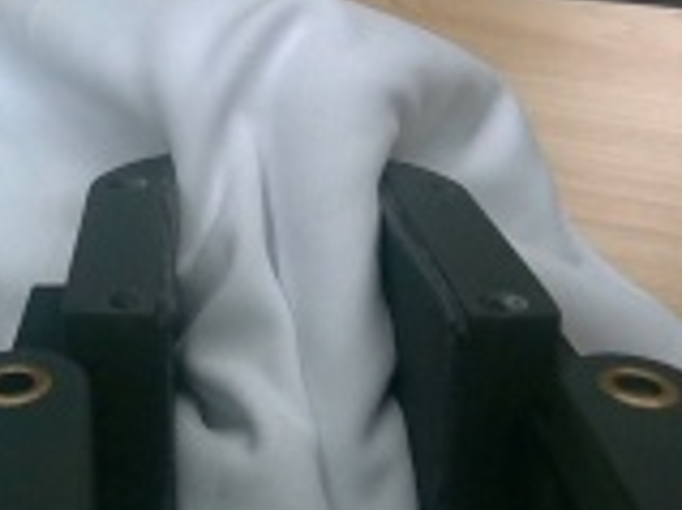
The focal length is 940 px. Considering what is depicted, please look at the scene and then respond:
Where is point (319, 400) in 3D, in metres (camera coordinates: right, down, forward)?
(-0.002, 0.013, 0.088)

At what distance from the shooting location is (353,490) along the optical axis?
8.5 centimetres

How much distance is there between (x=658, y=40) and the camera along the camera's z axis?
0.412m

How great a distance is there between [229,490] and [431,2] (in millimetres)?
375

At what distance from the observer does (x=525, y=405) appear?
78 millimetres

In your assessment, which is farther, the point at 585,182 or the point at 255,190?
the point at 585,182

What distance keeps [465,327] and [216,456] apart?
26 millimetres

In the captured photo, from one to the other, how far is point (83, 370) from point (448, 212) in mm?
39

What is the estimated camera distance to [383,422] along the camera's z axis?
0.089 m

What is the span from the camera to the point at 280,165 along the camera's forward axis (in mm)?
97

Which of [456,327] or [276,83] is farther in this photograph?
[276,83]

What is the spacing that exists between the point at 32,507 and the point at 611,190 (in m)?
0.325

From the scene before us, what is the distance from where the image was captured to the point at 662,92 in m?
0.391

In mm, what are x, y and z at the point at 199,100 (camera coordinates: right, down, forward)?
(-15, -16, 97)

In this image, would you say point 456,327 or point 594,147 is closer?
point 456,327

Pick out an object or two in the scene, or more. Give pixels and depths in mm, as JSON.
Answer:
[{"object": "white cloth", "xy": [259, 220], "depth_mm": 95}]

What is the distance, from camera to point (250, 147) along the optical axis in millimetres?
98

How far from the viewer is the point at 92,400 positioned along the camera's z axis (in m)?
0.067
